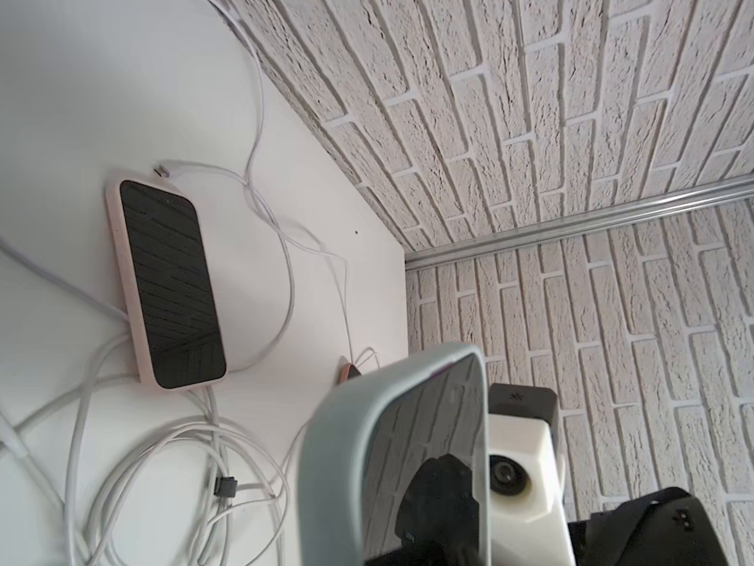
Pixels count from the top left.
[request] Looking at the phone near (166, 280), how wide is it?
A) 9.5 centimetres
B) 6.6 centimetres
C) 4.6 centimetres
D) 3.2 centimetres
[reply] B
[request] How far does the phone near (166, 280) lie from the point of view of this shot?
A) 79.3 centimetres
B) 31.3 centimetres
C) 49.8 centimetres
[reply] B
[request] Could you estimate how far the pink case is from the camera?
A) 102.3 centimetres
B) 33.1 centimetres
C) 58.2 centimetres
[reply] B
